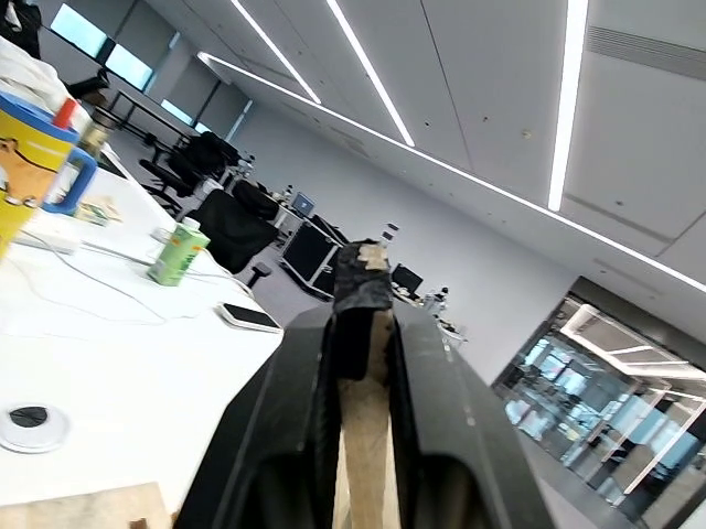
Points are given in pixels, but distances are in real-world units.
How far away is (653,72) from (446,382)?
9.388ft

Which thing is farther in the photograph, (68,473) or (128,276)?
(128,276)

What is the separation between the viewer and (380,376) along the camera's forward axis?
0.079 metres

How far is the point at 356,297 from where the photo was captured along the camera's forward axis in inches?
3.04

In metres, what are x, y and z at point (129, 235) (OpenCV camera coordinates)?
(-0.550, -0.127, 0.799)

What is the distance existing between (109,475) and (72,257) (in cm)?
44.7

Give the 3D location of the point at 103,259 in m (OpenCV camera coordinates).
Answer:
(-0.487, -0.055, 0.634)

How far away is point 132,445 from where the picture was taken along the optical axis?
33.8 centimetres

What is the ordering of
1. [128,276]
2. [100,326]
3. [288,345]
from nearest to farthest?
[288,345] → [100,326] → [128,276]

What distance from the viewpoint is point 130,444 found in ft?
1.107

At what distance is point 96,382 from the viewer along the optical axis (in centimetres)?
37.7

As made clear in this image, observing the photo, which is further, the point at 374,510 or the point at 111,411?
the point at 111,411

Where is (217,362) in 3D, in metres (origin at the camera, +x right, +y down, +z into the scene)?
(-0.240, 0.125, 0.564)

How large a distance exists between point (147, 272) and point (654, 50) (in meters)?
2.713

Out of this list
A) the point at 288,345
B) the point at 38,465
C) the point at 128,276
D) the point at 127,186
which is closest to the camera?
the point at 288,345

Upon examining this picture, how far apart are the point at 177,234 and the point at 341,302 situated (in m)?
0.711

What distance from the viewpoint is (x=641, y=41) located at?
1840mm

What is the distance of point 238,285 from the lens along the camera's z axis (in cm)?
95.3

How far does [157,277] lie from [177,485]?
0.477 m

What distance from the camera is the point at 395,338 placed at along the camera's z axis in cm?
7.3

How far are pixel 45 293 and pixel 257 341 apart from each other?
1.164 ft

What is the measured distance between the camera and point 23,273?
462 millimetres

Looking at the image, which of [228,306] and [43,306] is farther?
[228,306]
